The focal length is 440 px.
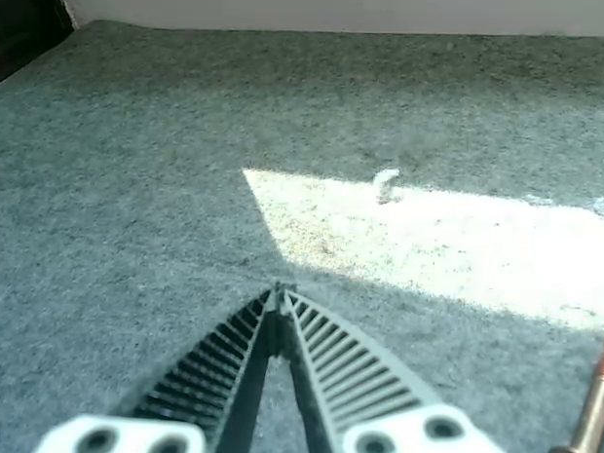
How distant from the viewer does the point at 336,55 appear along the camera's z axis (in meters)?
0.40

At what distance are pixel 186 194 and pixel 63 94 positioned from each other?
0.21 m

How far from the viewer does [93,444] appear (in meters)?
0.07

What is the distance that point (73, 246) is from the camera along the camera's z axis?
0.28 meters

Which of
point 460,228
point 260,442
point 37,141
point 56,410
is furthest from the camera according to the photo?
point 37,141

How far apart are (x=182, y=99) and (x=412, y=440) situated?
36.0 centimetres

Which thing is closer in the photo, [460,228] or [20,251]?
[460,228]

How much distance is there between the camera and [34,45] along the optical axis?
48.1cm

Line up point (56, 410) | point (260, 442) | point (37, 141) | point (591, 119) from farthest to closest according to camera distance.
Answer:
point (37, 141), point (591, 119), point (56, 410), point (260, 442)

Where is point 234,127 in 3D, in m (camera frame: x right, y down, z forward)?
(-0.053, -0.077, 0.343)

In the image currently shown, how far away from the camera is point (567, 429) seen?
0.17 metres

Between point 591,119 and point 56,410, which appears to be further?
point 591,119

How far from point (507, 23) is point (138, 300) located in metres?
0.37

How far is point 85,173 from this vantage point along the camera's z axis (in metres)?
0.33

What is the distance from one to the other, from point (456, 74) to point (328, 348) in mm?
315

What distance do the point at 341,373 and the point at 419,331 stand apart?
0.12 metres

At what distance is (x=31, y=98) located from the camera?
1.355ft

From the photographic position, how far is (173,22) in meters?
0.48

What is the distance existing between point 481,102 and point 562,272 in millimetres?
154

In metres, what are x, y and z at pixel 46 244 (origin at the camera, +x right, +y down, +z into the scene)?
(-0.162, 0.011, 0.280)

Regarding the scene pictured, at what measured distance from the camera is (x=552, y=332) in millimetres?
200

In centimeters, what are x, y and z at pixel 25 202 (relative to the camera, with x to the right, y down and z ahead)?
(-19.4, -1.7, 31.0)

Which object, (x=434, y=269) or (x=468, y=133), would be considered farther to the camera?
(x=468, y=133)
